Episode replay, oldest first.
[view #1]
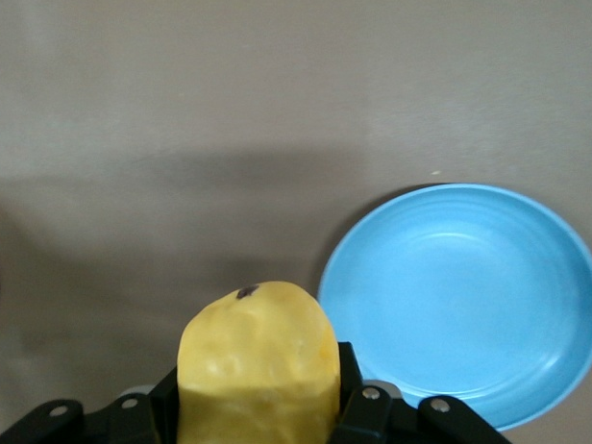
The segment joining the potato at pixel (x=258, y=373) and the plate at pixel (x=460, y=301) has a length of 22.4 cm.
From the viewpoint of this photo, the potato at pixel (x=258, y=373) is 10.8 cm away.
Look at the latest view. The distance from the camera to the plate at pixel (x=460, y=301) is 28.4 cm.
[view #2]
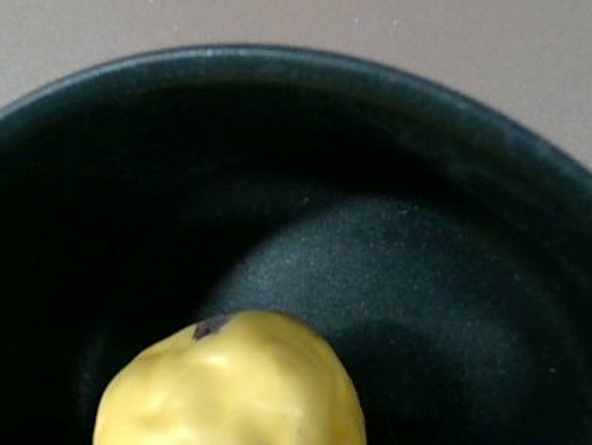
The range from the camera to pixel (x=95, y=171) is 13.2 cm.
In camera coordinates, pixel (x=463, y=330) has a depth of 16.2 cm.
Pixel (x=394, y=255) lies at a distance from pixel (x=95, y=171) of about 8.0 cm.
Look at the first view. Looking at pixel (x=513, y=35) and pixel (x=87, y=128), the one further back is pixel (x=87, y=128).
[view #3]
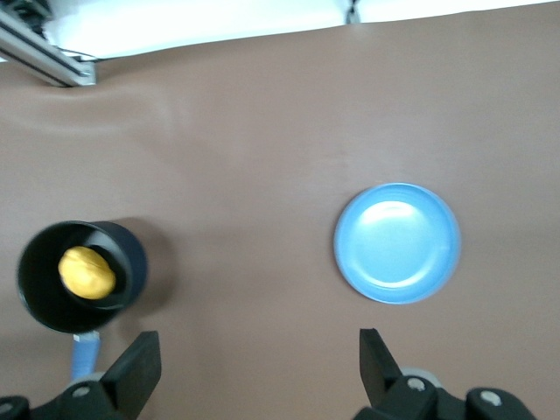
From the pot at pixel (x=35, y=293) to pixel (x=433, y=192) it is 65.2 cm.
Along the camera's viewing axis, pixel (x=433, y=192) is 56.5 cm out.
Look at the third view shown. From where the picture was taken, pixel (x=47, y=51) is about 48.1 cm away.
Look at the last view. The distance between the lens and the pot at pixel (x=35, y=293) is 51.3 cm.
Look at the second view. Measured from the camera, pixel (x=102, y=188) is 14.1 cm away.
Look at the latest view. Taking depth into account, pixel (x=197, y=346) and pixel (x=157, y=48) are 51.3 cm apart.
